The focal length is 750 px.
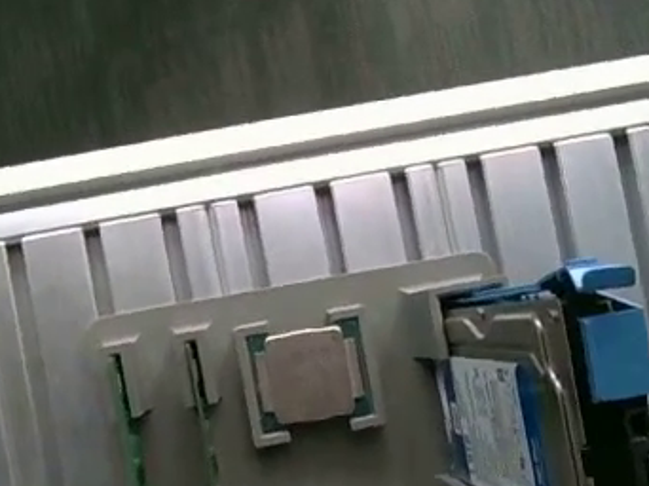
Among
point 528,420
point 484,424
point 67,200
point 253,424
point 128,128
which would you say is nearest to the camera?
point 528,420

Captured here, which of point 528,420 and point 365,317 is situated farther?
point 365,317

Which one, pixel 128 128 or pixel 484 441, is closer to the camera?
pixel 484 441

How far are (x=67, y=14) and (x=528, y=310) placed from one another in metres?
1.167

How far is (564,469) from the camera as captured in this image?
0.245 m

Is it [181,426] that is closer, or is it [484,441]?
[484,441]

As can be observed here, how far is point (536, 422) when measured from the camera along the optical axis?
0.858 feet

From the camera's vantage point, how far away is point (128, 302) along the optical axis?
0.369m

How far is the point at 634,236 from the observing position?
1.353ft

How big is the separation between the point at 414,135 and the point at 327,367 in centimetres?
13.3

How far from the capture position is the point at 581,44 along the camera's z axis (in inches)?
53.43

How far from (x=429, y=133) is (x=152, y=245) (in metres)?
0.156

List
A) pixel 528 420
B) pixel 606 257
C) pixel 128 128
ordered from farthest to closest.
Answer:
1. pixel 128 128
2. pixel 606 257
3. pixel 528 420

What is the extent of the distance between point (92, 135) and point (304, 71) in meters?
0.368

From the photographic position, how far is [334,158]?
0.394 metres

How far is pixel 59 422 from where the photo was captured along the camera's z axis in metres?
0.356

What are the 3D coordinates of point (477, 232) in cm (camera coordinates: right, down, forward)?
(7.8, -0.5, 39.8)

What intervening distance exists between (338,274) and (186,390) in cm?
9.7

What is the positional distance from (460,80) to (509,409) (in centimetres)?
109.4

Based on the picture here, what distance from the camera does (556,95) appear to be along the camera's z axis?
41.2 centimetres

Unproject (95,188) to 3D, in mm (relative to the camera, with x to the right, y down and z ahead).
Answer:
(-118, -28, 379)

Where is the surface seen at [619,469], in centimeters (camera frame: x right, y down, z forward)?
(9.0, 7.0, 23.2)

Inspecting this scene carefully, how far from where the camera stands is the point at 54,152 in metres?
1.197
